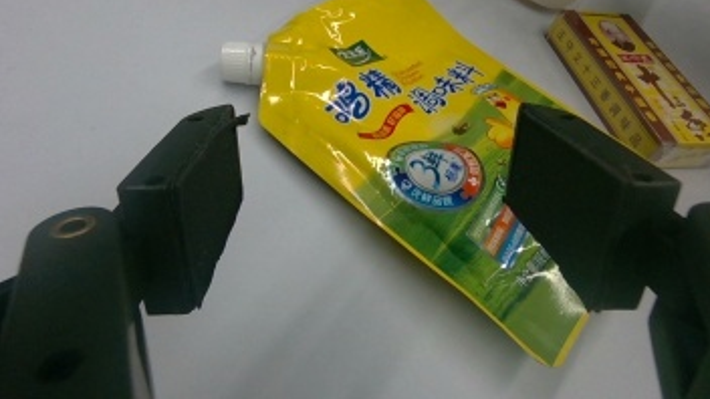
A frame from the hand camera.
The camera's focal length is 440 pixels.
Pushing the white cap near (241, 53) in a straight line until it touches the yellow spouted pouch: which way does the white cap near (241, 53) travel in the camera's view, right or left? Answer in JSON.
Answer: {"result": "right"}
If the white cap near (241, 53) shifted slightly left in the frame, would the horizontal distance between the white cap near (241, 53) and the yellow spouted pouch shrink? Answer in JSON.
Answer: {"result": "no"}
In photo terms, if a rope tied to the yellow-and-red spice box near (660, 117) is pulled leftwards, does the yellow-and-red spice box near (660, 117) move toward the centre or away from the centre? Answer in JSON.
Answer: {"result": "toward the centre"}
